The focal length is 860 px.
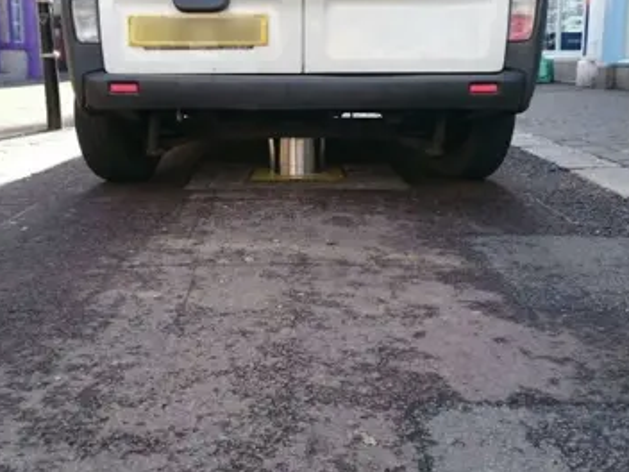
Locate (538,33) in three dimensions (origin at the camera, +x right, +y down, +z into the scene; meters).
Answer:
(1.04, -0.94, 4.02)

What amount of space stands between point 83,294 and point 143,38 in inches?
60.9

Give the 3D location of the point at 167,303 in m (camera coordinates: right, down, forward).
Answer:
(-0.48, 0.22, 2.77)

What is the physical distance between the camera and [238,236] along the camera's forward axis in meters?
3.68

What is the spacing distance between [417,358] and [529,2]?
7.47 feet

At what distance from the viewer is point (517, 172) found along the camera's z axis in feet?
18.0

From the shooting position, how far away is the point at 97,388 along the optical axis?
2082mm

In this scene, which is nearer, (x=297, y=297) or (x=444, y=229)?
(x=297, y=297)

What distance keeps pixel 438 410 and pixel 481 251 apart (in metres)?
1.58

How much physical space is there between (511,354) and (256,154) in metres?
3.90

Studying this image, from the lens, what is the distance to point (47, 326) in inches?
100

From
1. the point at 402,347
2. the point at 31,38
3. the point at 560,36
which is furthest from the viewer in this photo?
the point at 31,38

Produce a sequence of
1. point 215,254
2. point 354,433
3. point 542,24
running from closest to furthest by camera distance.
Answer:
1. point 354,433
2. point 215,254
3. point 542,24

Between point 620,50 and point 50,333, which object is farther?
point 620,50

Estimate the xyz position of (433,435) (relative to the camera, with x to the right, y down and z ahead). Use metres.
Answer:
(0.25, 0.43, 1.85)

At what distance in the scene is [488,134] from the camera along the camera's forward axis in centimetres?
476

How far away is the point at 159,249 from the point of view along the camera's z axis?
347cm

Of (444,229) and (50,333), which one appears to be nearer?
(50,333)

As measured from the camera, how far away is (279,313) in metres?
2.66

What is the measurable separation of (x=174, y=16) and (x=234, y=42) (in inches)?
11.7

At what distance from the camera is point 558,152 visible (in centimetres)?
633

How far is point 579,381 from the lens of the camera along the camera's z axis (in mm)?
2156

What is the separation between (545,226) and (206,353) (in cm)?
214
